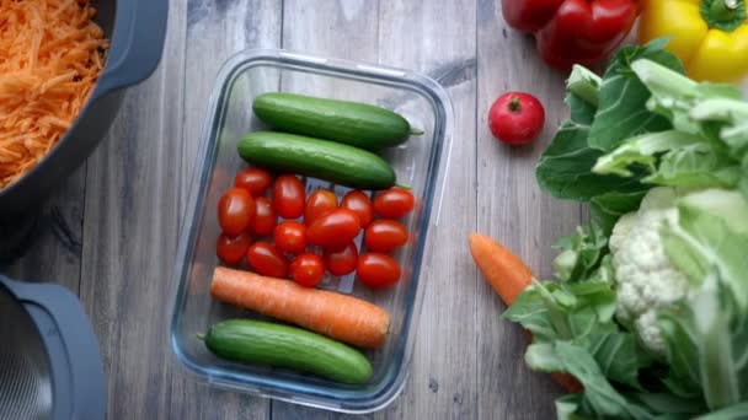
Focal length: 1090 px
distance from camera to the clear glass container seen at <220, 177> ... 0.733 meters
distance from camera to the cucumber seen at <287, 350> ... 0.701 meters
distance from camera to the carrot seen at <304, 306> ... 0.713 meters
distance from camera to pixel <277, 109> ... 0.716 meters
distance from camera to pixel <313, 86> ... 0.735 meters
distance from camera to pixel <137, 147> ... 0.729 meters
